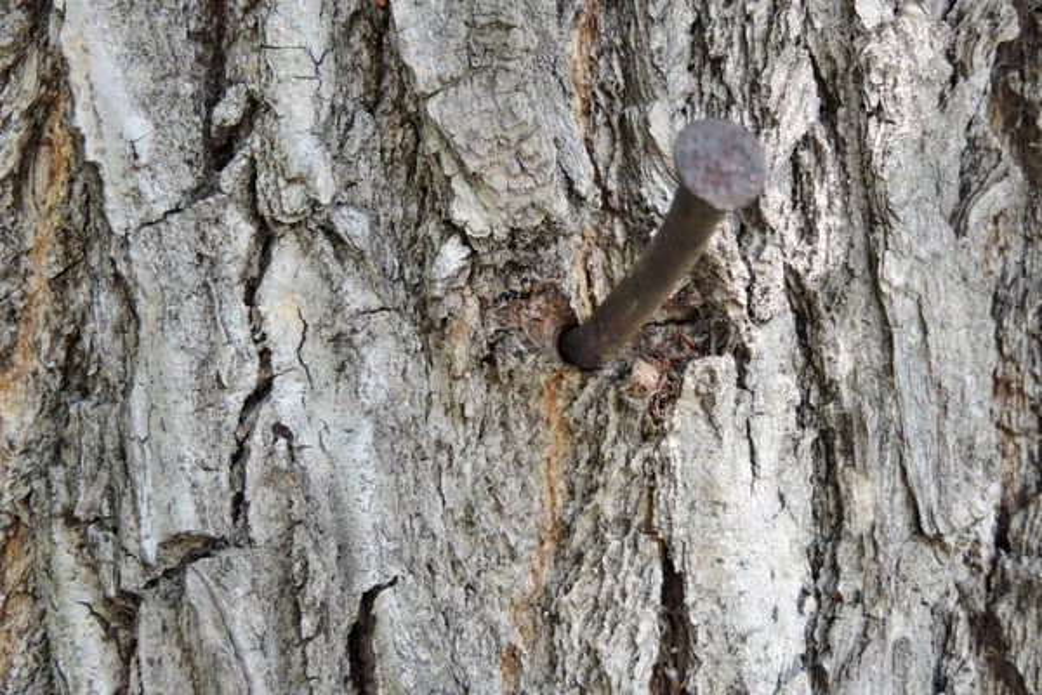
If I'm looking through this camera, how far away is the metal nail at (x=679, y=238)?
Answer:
Approximately 5.8 in.
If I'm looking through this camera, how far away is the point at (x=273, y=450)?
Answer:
Approximately 7.0 in.
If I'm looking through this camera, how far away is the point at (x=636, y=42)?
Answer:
Approximately 7.3 in.
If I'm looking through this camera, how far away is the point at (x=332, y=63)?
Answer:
Approximately 7.1 in.
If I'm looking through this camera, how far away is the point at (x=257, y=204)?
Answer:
Approximately 7.0 in.
